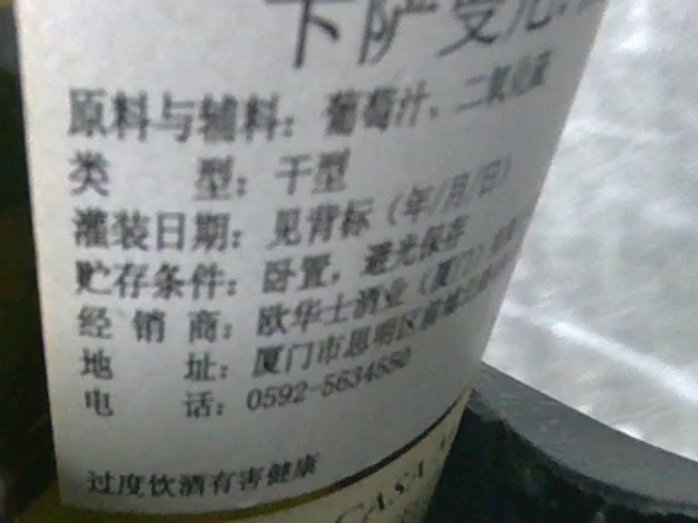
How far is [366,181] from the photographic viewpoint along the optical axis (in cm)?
5.3

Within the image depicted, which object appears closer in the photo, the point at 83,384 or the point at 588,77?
the point at 83,384

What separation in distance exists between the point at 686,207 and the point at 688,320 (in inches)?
1.53

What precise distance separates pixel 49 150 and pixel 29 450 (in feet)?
0.10

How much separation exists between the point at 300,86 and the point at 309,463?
36mm

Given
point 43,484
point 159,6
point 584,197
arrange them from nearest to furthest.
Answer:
point 159,6
point 43,484
point 584,197

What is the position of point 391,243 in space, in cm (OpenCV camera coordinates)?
(0.3, -0.1, 5.7)

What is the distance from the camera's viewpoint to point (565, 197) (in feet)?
0.99

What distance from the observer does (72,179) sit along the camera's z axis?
48 mm

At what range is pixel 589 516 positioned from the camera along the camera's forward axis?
7.5cm

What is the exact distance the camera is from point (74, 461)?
0.205 feet

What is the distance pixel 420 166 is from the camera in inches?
2.14

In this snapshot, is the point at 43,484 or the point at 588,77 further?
the point at 588,77

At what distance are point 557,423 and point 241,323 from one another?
0.05 meters

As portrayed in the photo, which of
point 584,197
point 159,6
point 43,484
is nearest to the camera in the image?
point 159,6

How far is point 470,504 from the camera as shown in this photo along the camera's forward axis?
0.10 m

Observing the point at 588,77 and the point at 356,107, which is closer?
the point at 356,107

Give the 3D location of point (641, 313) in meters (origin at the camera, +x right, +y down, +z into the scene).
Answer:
(0.097, 0.017, 0.284)

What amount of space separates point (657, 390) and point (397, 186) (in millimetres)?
248

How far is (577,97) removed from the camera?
307 millimetres

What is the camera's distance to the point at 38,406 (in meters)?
0.06

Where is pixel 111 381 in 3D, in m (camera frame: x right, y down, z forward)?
(-0.018, 0.009, 0.057)
